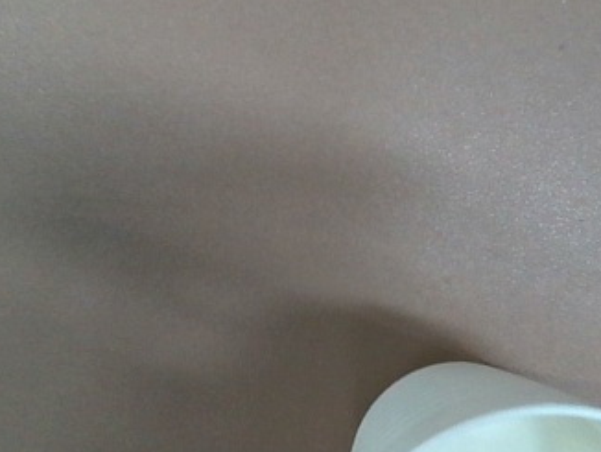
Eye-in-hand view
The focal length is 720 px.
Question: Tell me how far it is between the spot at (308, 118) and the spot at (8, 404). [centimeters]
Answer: Straight line: 11.5 cm.

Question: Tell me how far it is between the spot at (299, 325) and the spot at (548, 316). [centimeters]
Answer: Straight line: 6.8 cm.

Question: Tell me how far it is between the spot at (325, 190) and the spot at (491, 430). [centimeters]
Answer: Straight line: 7.8 cm.

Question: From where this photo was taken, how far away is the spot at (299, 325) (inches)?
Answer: Roughly 7.7 in from the viewpoint.

